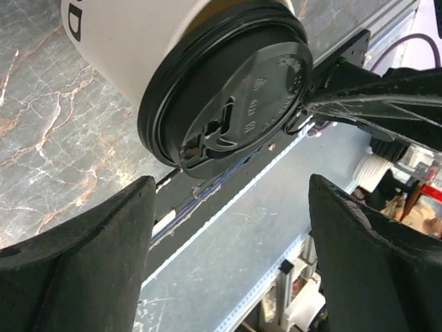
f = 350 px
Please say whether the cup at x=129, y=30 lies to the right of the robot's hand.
Nope
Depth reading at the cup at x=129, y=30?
0.148 m from the camera.
